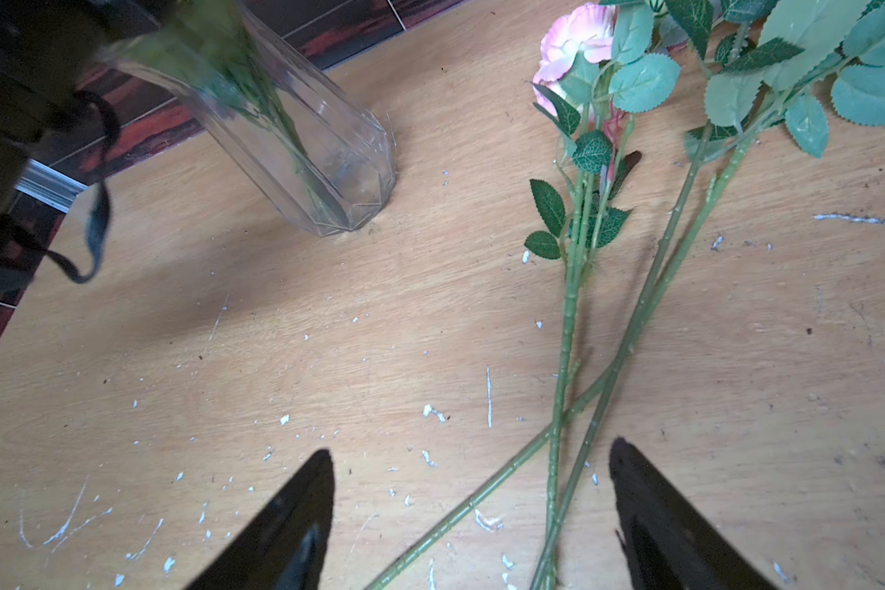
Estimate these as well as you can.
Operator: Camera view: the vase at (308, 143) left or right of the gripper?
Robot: left
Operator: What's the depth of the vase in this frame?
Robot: 27.4 cm
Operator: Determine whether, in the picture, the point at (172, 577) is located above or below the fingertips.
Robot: below
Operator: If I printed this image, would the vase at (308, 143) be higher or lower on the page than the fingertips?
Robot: higher
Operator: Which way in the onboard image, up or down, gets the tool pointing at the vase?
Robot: up
